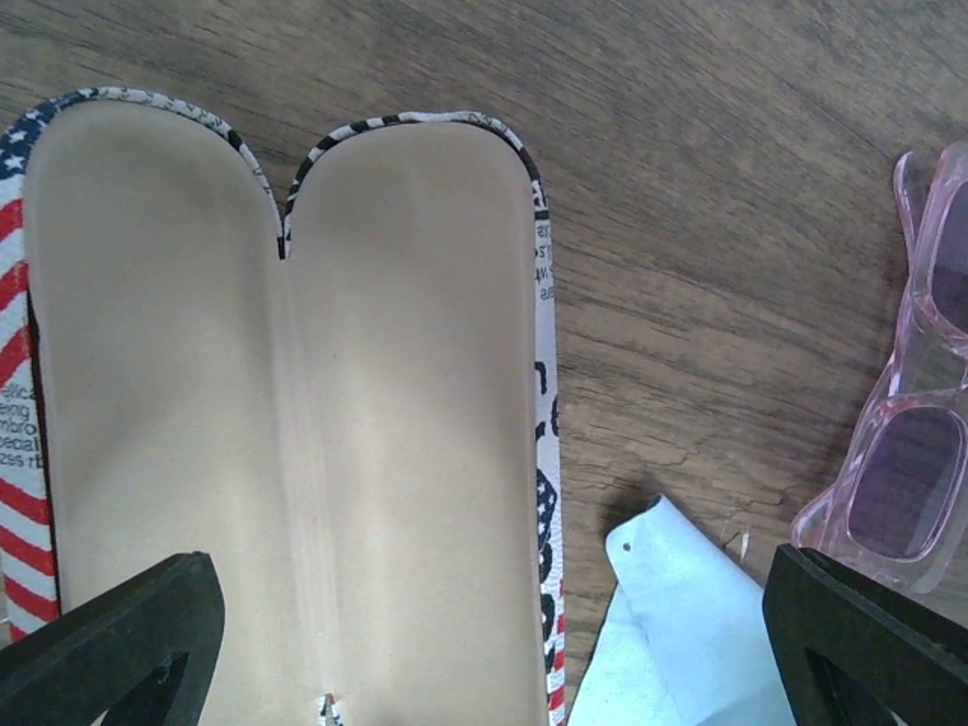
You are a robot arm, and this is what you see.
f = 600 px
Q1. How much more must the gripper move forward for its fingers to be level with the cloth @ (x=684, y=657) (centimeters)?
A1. 6.5 centimeters.

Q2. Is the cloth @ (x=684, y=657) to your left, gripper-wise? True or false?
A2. False.

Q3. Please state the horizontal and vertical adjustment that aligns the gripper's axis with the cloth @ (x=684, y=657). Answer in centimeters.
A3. Right: 6.4 centimeters and down: 9.7 centimeters.

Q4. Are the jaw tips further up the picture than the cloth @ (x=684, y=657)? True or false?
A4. True.

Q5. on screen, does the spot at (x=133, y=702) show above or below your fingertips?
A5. Below.

